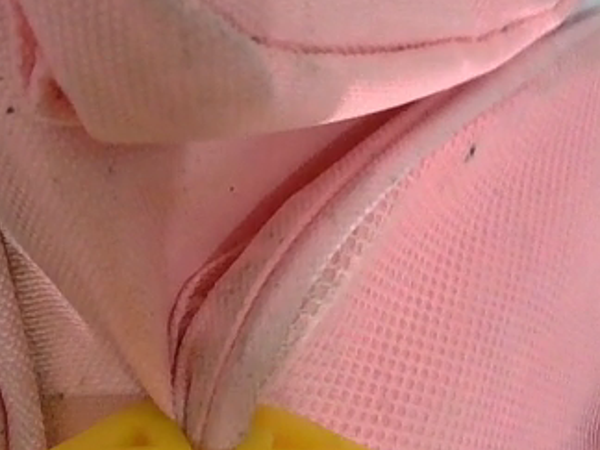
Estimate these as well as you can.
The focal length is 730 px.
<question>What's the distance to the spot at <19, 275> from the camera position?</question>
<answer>8.1cm</answer>
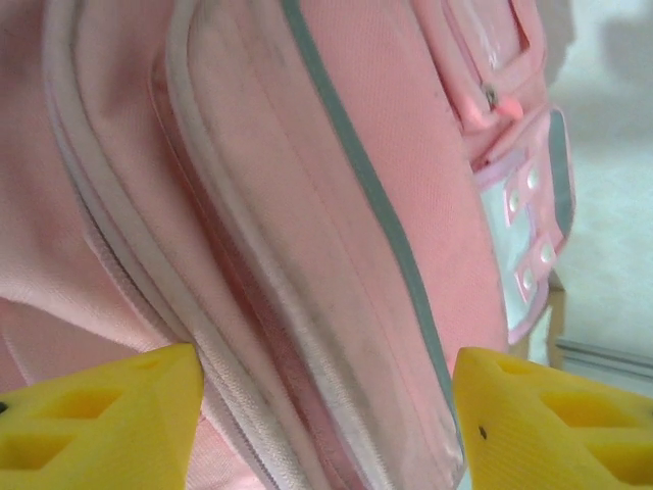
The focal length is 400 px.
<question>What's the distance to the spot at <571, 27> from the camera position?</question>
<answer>39.1cm</answer>
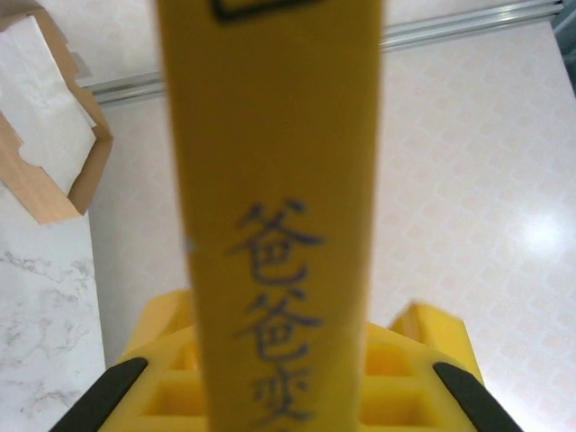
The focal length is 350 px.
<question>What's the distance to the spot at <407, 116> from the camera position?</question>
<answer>66.3cm</answer>
